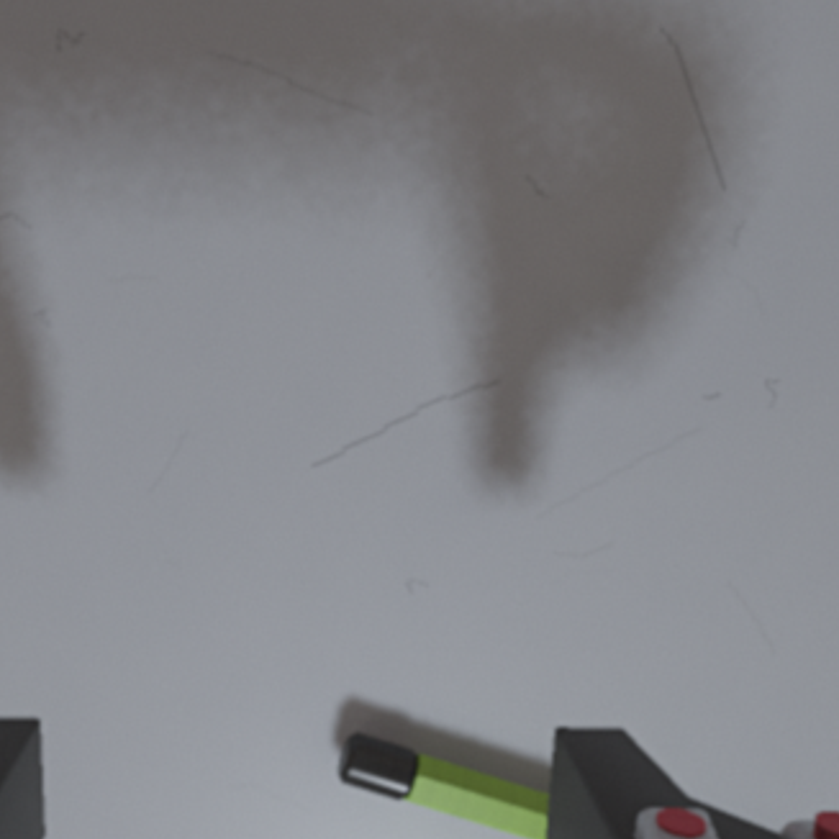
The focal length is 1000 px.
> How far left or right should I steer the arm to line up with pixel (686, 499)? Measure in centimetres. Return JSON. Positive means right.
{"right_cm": 6.1}
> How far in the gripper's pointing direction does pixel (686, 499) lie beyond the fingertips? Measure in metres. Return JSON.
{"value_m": 0.043}
